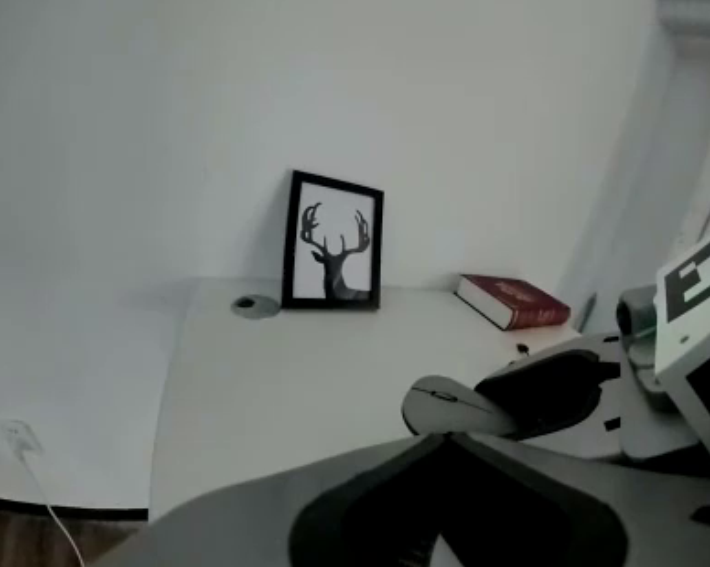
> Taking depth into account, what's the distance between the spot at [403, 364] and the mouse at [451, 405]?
~18.1 cm
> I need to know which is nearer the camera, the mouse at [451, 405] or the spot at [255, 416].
the mouse at [451, 405]
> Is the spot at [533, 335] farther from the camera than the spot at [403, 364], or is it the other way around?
the spot at [533, 335]
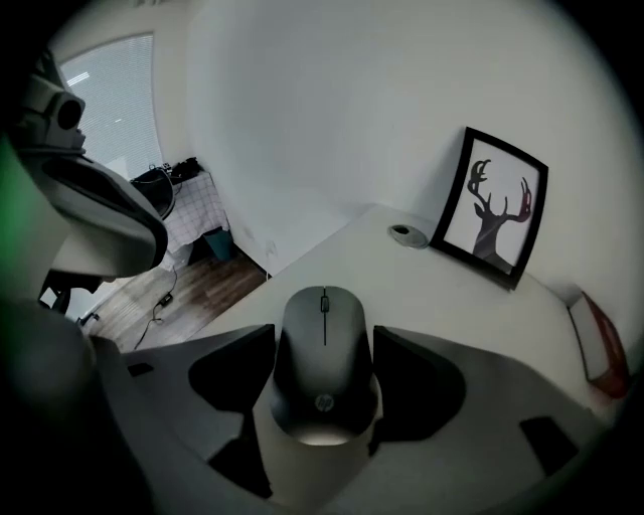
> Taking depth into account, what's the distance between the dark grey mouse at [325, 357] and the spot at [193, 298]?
~138.7 cm
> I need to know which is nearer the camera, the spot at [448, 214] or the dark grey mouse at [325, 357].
the dark grey mouse at [325, 357]
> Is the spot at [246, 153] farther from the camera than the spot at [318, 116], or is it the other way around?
the spot at [246, 153]
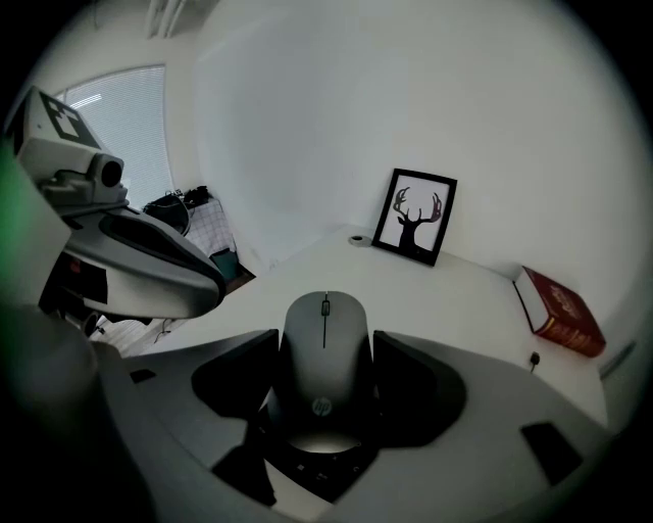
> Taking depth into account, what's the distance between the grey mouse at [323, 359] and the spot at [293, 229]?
~65.0 cm
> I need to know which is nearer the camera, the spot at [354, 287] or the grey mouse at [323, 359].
the grey mouse at [323, 359]
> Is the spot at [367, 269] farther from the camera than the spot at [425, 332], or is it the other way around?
the spot at [367, 269]
